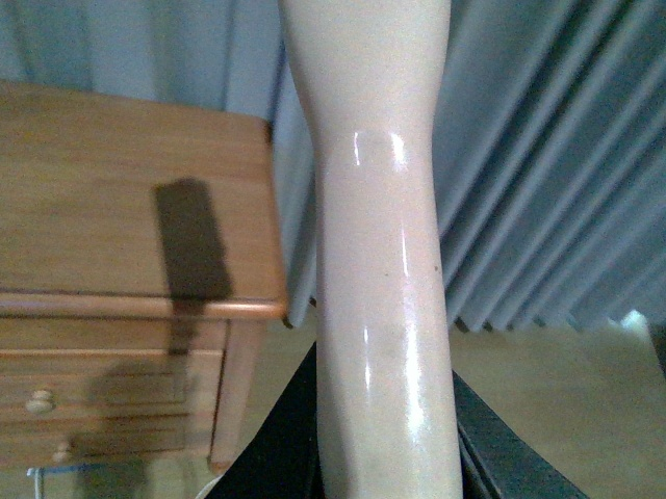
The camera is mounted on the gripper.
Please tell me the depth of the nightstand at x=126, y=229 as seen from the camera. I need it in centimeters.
42.3
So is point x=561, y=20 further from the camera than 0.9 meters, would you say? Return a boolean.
False
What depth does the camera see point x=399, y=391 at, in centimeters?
6.5
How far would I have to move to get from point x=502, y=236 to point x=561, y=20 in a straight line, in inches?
17.3
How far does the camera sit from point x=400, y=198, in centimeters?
7.4
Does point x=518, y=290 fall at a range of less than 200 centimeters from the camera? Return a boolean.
True
